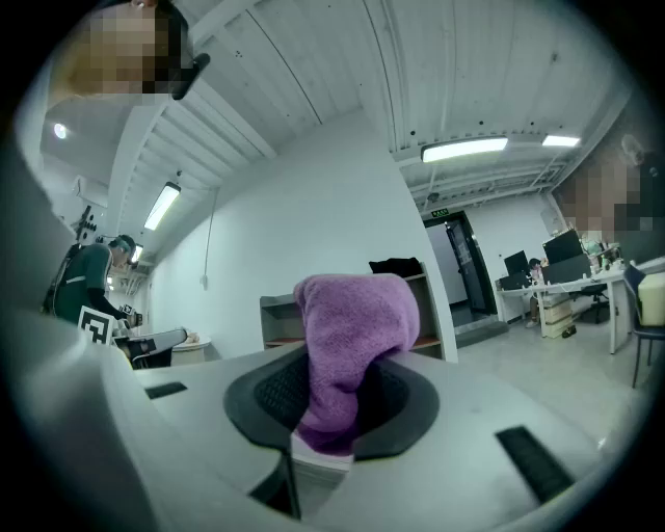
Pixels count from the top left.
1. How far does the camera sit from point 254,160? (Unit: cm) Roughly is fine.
158
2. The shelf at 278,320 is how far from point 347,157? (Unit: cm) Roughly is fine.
125
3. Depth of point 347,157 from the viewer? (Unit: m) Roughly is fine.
1.04
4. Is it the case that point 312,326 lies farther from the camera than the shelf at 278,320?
Nope.
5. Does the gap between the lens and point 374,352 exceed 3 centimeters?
Yep.
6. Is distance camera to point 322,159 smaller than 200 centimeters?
Yep.
